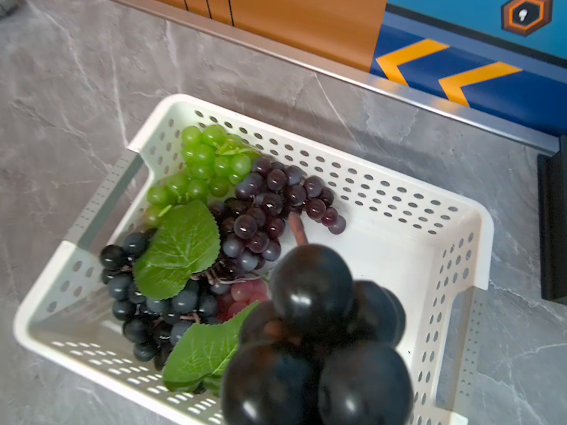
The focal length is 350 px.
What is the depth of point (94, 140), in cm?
39.0
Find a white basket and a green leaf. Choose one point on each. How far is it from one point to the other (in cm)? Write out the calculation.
White basket: at (415, 241), depth ≈ 35.6 cm
Green leaf: at (183, 250), depth ≈ 27.4 cm
Difference across the image ≈ 20.6 cm
Depth difference = 35.6 − 27.4 = 8.2 cm
Straight-line distance = √(difference across the image² + depth difference²) = √(20.6² + 8.2²) = 22.2 cm
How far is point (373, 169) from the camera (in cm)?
29.7
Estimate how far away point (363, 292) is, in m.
0.094
